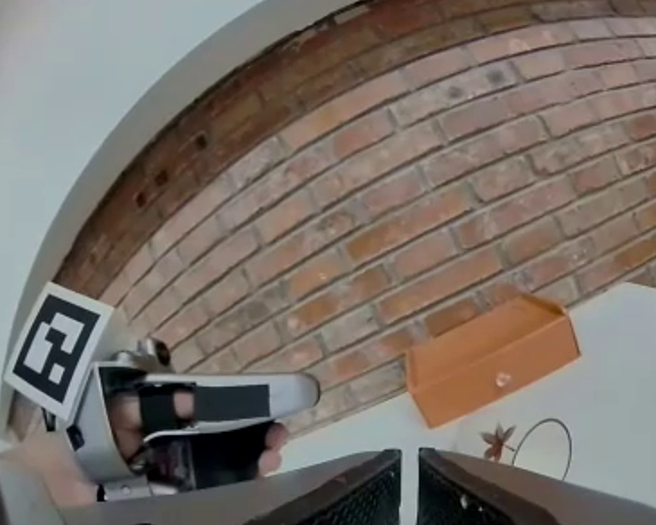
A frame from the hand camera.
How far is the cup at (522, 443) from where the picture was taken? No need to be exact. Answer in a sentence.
The camera sees the cup at (522, 443) at a depth of 14 centimeters.

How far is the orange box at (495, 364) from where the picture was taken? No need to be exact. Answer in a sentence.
The camera sees the orange box at (495, 364) at a depth of 29 centimeters.

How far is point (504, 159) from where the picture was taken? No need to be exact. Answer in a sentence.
The camera sees point (504, 159) at a depth of 40 centimeters.

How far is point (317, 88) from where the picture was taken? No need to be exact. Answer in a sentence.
The camera sees point (317, 88) at a depth of 48 centimeters.

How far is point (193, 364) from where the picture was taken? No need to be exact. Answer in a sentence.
The camera sees point (193, 364) at a depth of 59 centimeters.

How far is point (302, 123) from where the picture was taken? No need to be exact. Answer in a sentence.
The camera sees point (302, 123) at a depth of 49 centimeters.

